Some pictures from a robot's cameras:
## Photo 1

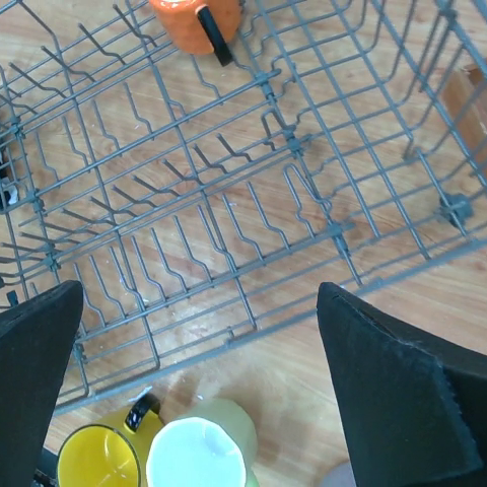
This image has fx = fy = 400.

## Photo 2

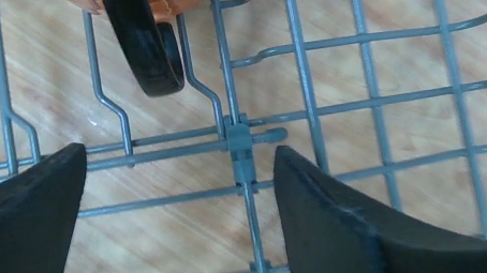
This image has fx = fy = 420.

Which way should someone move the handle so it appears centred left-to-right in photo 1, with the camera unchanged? right
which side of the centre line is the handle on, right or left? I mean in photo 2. left
